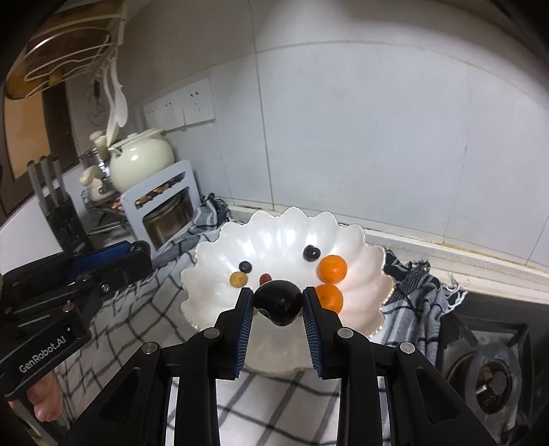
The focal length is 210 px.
Q: Is the glossy black fruit located at [279, 299] too wide for the fingers, given they open to 1 cm?
A: yes
Q: From the camera's viewpoint, does the glossy black fruit located at [279, 299] sit closer or farther than the white scalloped bowl located at [271, 242]?
A: closer
